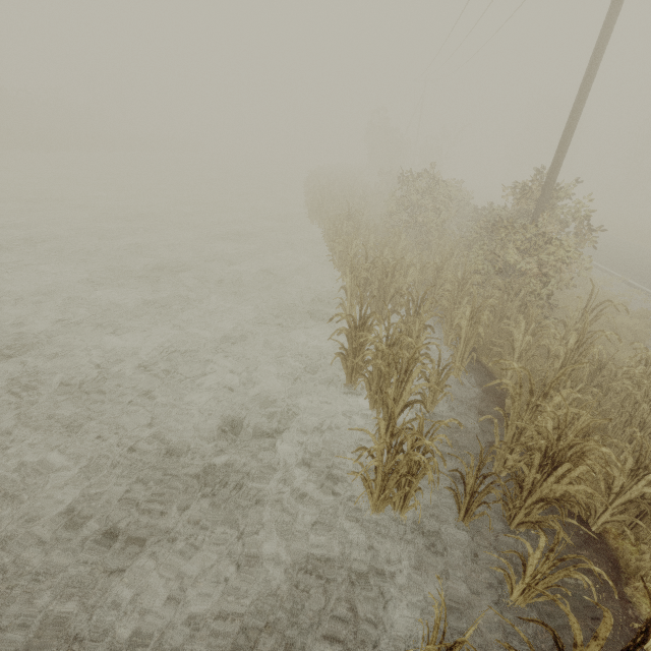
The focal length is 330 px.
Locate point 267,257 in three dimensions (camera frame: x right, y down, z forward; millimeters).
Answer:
(-2242, -2593, 12477)

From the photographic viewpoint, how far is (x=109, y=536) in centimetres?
359

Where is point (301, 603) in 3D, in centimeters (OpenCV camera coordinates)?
(-24, 279, 327)

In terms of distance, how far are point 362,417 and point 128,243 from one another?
11.1m

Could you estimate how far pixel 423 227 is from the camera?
47.4 ft

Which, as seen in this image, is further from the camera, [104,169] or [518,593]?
[104,169]

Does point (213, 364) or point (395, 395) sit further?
point (213, 364)

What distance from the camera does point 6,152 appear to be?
2920 cm

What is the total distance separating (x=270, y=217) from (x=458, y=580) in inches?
724

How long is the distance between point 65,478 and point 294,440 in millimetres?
2943

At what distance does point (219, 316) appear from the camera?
26.5ft

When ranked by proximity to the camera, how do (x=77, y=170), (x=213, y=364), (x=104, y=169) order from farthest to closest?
1. (x=104, y=169)
2. (x=77, y=170)
3. (x=213, y=364)

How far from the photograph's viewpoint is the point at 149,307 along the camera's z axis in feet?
26.4

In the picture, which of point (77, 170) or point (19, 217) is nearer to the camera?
point (19, 217)

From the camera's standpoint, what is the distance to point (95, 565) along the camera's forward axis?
335 centimetres

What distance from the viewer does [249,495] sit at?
4.18 metres

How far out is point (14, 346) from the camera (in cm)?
616

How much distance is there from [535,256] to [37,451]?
10.0 m

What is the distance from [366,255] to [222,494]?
6422 millimetres

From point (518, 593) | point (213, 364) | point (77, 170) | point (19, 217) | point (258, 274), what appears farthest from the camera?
point (77, 170)

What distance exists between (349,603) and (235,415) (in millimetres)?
2982
